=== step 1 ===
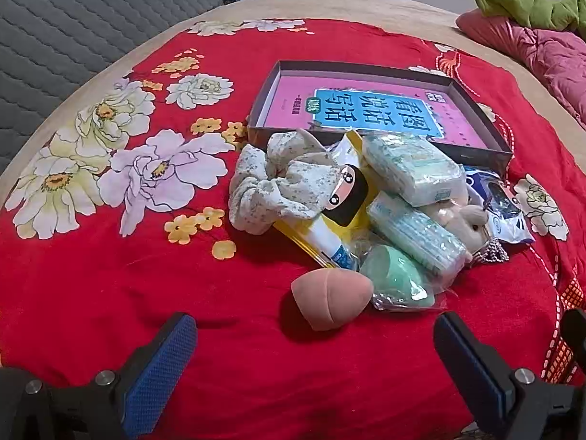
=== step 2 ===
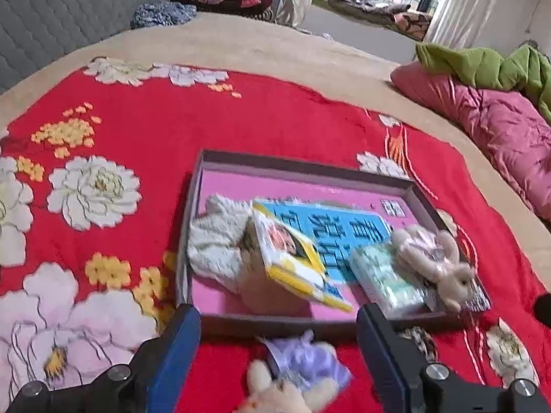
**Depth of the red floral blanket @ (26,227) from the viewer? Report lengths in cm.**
Looks like 22.3 cm.

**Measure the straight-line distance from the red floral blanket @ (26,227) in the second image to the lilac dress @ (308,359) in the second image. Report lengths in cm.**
It comes to 26.8 cm.

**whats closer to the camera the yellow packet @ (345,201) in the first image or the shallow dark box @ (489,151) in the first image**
The yellow packet is nearer.

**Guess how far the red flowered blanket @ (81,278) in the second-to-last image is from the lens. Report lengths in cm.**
I'd estimate 18.6 cm.

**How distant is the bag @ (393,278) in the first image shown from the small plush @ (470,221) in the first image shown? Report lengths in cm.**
They're about 7.4 cm apart.

